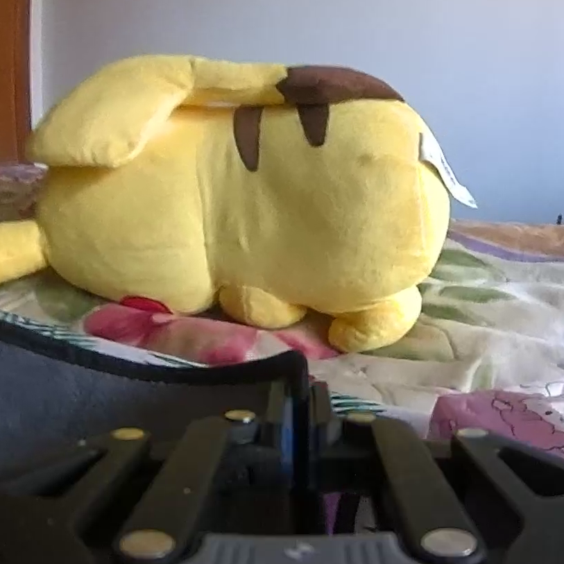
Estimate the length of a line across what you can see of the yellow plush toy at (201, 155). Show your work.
Real size ≈ 21.3 cm
Edge pixels: (179, 312), (215, 61)
Apparent size = √((215 - 179)² + (312 - 61)²) = 254 px
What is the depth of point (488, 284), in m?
0.501
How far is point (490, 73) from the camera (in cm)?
119.1
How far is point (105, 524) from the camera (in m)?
0.063
